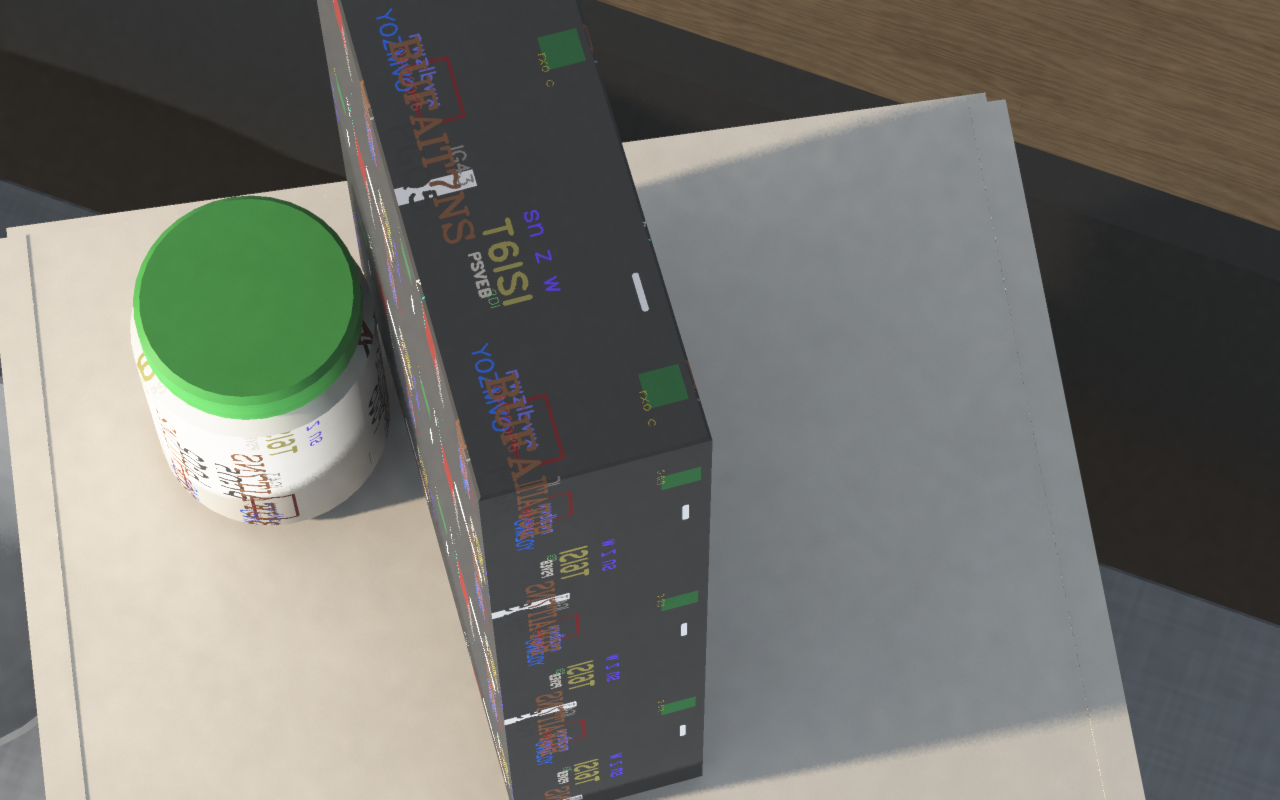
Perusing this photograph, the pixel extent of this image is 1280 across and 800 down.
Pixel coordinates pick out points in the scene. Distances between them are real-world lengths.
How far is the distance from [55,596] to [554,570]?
27.7 centimetres

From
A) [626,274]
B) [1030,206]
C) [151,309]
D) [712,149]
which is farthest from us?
[1030,206]

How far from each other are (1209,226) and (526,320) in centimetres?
67.0

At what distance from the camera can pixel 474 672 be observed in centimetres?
127.7

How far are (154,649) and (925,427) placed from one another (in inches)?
9.61

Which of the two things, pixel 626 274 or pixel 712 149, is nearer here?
pixel 626 274

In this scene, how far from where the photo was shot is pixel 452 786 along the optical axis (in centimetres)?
126.8

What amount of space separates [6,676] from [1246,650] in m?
0.517

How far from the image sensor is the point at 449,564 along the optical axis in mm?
1254

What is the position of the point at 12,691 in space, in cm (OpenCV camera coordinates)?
(-26.0, 12.1, 176.8)

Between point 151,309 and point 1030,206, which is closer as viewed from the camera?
point 151,309

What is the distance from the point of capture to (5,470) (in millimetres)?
1805

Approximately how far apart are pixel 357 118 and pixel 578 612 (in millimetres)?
140

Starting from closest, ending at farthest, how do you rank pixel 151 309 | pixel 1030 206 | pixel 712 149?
pixel 151 309, pixel 712 149, pixel 1030 206

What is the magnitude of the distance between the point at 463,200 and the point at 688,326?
300 millimetres

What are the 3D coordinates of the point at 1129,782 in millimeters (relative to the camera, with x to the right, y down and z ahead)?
(145, 113, 1267)

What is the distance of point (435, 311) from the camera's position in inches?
40.06

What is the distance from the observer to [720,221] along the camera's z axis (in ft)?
4.377

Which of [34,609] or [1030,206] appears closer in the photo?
[34,609]

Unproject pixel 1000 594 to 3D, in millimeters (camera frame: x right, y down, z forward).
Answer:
(109, 59, 1289)

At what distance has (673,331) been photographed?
3.331 ft

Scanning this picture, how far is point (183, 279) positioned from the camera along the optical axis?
3.998ft

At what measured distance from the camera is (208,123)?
1886 millimetres
